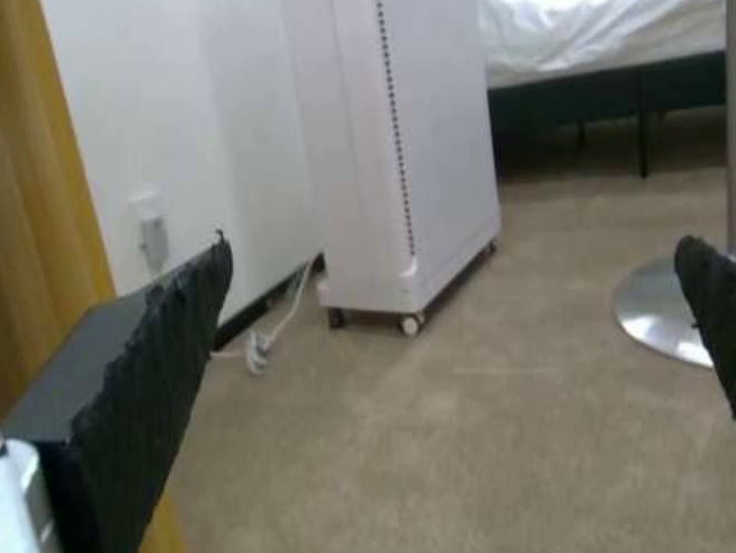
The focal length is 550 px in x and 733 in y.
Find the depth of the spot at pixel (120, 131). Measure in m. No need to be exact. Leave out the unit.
1.3
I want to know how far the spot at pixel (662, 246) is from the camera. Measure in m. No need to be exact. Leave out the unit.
1.3
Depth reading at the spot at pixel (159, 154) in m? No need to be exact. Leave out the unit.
1.4
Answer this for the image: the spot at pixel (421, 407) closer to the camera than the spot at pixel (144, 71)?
yep
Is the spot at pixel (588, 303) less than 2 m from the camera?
yep
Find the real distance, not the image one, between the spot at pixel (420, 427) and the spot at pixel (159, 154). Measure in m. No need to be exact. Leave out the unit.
0.9
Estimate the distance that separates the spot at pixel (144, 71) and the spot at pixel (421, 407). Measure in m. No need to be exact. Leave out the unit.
0.9
